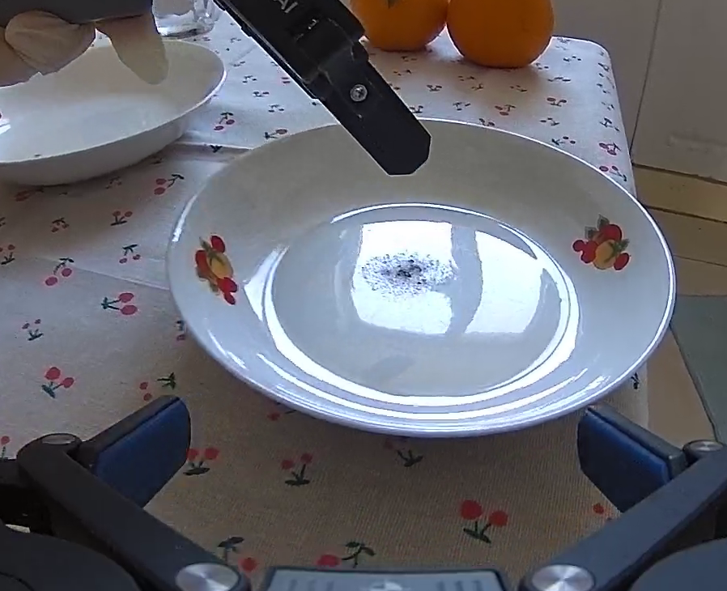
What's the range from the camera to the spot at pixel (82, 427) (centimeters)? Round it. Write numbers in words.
nineteen centimetres
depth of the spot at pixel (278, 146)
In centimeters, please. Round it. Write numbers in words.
twenty-six centimetres
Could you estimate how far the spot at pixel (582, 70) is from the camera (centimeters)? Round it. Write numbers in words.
forty-three centimetres
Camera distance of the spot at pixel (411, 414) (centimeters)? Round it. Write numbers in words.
seventeen centimetres
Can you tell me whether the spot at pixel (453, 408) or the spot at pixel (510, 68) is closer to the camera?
the spot at pixel (453, 408)
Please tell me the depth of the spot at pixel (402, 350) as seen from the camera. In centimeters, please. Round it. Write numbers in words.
twenty-one centimetres
